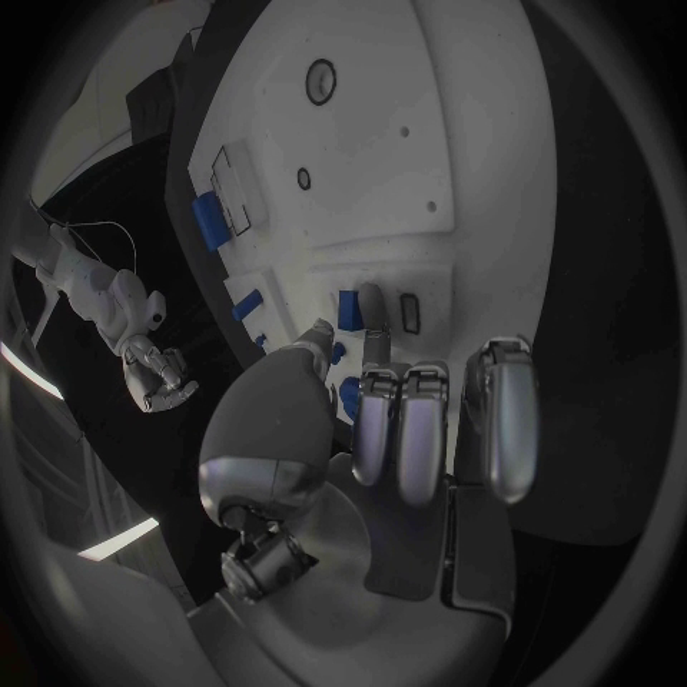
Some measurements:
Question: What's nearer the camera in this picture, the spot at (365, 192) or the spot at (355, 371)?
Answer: The spot at (365, 192)

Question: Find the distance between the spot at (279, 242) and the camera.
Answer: ~0.172 metres

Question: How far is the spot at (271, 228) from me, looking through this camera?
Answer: ~0.168 metres

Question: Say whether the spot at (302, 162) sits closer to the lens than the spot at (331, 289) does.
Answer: Yes

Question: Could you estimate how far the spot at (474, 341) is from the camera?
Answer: ~0.107 metres

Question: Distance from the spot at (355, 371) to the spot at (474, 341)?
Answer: ~0.127 metres

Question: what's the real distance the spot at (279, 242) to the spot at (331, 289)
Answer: ~0.070 metres

